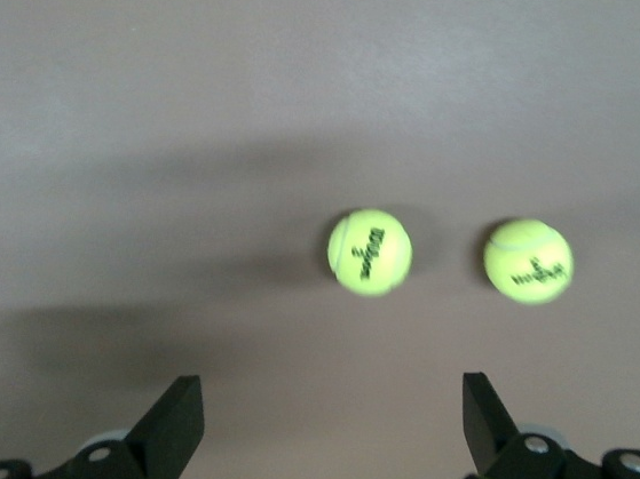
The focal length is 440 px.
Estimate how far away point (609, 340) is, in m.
0.427
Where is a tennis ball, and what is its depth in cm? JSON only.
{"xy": [371, 252], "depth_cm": 33.6}
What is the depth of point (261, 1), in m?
0.346
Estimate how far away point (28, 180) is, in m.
0.376
